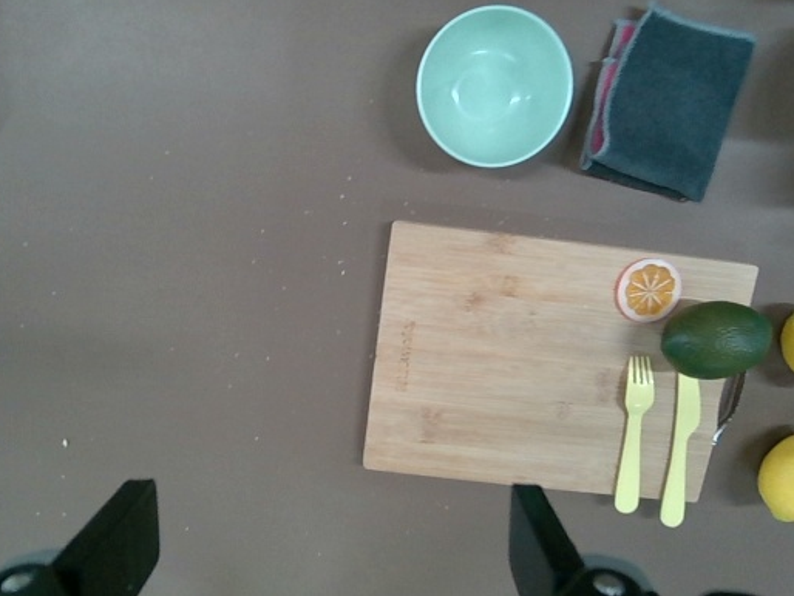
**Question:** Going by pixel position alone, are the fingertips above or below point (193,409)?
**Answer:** Below

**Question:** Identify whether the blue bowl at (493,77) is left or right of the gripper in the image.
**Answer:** Right

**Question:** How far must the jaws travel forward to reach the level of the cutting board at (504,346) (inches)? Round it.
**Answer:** 15 in

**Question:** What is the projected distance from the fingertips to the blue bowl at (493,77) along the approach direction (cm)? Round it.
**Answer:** 35 cm

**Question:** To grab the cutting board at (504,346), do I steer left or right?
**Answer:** Right

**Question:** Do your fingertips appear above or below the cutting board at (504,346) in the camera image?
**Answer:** Below

